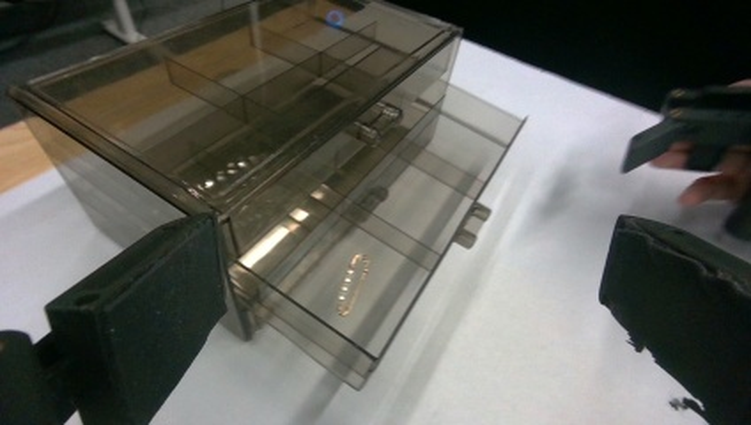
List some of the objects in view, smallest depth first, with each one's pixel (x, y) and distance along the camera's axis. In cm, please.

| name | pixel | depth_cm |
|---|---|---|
| transparent brown drawer box | [333, 151] | 19.6 |
| gold hair clip | [356, 273] | 25.2 |

